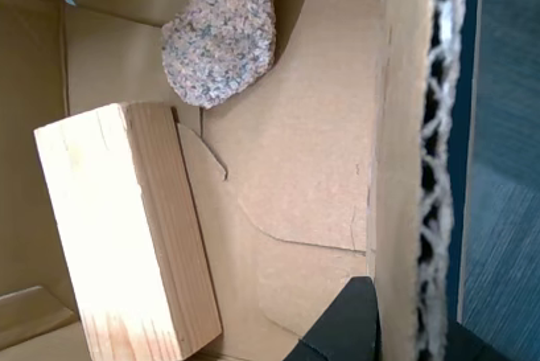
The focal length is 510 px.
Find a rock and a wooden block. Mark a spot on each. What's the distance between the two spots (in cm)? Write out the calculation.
Rock: pixel (219, 44), depth: about 22.8 cm
Wooden block: pixel (114, 164), depth: about 23.2 cm
Gap across the image: about 7.2 cm
Depth gap = 23.2 - 22.8 = 0.4 cm
Distance = sqrt(gap across the image^2 + depth gap^2) = sqrt(7.2^2 + 0.4^2) = 7.2 cm
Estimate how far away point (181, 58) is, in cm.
23.4
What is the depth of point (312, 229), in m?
0.241
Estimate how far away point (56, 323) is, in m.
0.283
